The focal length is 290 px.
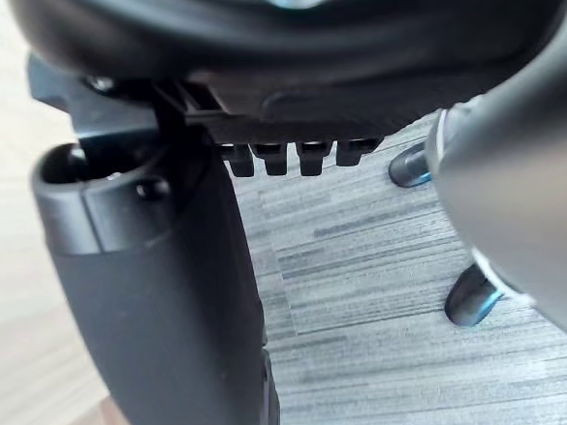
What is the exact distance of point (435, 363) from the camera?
1.781ft

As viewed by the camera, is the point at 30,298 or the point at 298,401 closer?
the point at 30,298

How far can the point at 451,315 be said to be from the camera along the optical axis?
1.720ft

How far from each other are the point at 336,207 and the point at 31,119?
1.546 ft

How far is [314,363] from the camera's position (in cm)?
59.8

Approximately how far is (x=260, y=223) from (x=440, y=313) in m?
0.387

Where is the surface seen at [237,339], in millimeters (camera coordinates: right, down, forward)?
(-11, 30, 69)

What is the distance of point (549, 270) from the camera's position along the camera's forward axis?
9.1 centimetres

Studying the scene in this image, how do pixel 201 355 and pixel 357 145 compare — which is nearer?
pixel 201 355

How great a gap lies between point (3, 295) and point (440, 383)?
0.655 meters

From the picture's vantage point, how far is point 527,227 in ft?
0.298

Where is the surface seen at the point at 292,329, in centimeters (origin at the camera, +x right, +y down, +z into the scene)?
(1.9, 24.6, 60.8)

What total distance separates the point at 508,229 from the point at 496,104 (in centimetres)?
4.2

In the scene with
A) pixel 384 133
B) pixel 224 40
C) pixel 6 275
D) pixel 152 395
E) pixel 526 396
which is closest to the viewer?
pixel 224 40

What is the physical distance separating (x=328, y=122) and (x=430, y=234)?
546 millimetres

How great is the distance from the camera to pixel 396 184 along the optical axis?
55.5 cm

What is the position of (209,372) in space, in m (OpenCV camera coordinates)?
(-0.016, 0.035, 0.063)

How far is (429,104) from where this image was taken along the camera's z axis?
61 mm

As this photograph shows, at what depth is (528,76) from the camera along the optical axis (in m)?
0.084

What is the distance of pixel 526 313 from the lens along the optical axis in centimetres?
50.7

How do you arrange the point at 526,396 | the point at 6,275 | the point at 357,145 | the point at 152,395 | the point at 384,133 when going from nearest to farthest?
the point at 152,395 < the point at 384,133 < the point at 357,145 < the point at 6,275 < the point at 526,396

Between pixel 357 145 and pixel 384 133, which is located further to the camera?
pixel 357 145

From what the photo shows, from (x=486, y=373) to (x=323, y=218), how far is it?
0.405 meters
